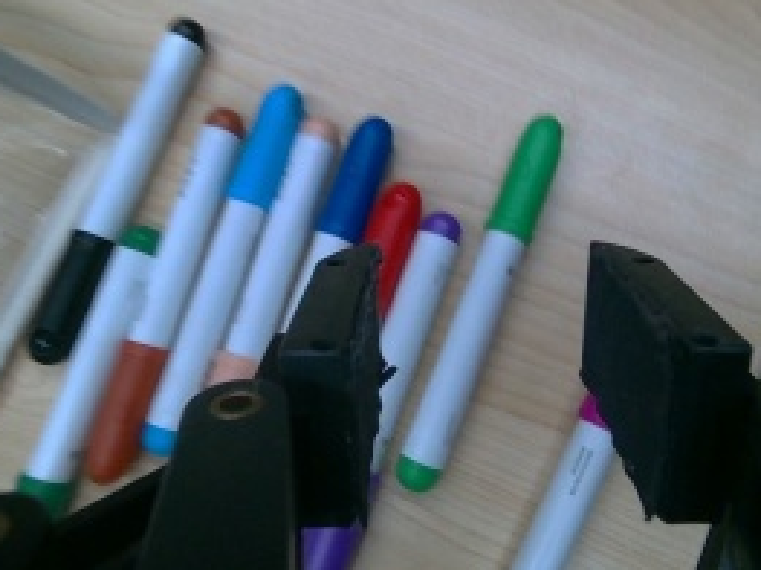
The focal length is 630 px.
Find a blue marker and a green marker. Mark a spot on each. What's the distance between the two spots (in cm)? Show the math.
Blue marker: pixel (270, 140), depth: about 22.5 cm
Green marker: pixel (536, 157), depth: about 22.1 cm
Gap across the image: about 9.5 cm
Depth gap = 22.5 - 22.1 = 0.4 cm
Straight-line distance = sqrt(gap across the image^2 + depth gap^2) = sqrt(9.5^2 + 0.4^2) = 9.5 cm
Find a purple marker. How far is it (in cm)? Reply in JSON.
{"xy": [331, 545], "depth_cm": 19.7}
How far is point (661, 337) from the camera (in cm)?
7.5
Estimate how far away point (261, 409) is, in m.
0.068
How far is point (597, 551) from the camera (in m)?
0.208
